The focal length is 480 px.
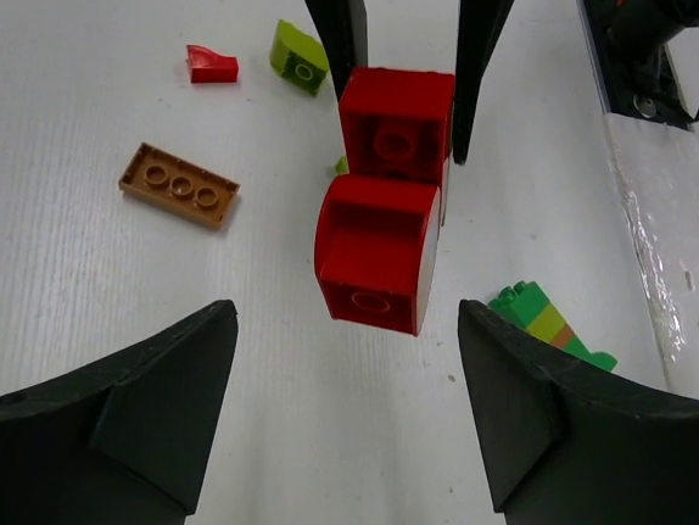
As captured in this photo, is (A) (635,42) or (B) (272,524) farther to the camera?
(A) (635,42)

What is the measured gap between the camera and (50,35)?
307 mm

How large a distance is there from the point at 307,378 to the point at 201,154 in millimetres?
162

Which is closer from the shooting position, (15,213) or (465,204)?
(15,213)

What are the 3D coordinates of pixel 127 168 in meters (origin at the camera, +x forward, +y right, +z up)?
(0.284, -0.132, 0.056)

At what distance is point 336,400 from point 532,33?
411 mm

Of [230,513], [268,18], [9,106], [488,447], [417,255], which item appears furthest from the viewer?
[268,18]

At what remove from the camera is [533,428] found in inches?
3.31

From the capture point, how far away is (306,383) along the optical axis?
0.295 metres

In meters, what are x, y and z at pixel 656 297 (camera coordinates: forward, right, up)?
(0.416, 0.276, -0.032)

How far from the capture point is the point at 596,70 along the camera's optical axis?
19.15 inches

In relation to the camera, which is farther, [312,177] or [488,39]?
[312,177]

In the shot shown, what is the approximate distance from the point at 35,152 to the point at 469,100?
0.846ft

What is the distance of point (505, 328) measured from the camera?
0.115m

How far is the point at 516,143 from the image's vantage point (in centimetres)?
41.8

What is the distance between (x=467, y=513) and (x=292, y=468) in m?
0.119

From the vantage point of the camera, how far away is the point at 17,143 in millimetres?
281

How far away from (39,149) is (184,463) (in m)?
0.253

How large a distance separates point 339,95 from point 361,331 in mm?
186

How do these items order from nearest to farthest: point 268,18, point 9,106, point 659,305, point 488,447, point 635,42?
point 488,447
point 9,106
point 268,18
point 659,305
point 635,42

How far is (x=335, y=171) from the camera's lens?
1.137 feet

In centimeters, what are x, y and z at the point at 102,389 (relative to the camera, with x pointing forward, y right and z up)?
(8.3, -4.2, -2.2)

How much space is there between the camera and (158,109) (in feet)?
1.038
